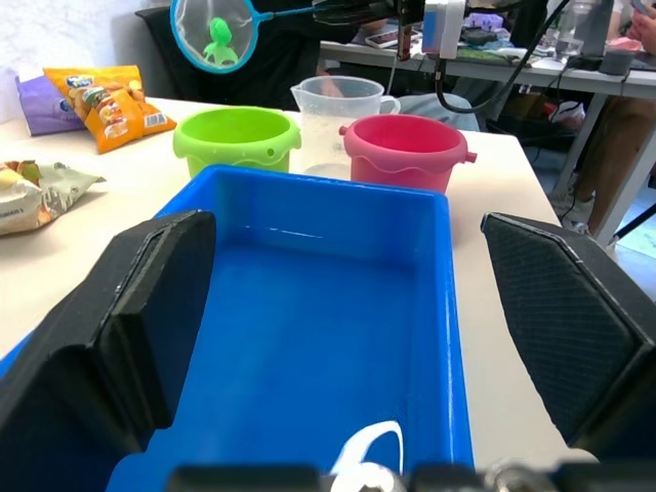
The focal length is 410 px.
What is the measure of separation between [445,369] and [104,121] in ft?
1.773

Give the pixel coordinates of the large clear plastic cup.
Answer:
[342,121]

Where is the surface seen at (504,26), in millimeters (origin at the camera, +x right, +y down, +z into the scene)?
(581, -710, 1286)

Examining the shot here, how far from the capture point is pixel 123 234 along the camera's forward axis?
0.072 meters

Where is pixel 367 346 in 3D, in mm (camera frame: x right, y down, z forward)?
(26, 63, 250)

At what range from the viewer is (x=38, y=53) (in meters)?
0.632

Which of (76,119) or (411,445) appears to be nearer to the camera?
(411,445)

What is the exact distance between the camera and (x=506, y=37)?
1.255m

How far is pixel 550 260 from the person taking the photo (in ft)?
0.235

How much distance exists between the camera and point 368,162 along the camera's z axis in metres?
0.350

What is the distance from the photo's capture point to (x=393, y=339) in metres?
0.255

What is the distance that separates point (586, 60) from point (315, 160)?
96.8cm

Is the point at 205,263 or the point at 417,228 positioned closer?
the point at 205,263

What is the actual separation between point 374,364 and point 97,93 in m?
0.513

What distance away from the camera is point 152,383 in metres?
0.063

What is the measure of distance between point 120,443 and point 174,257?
0.031 meters

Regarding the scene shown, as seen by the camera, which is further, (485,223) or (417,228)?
(417,228)

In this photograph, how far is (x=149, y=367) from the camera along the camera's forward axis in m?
0.062
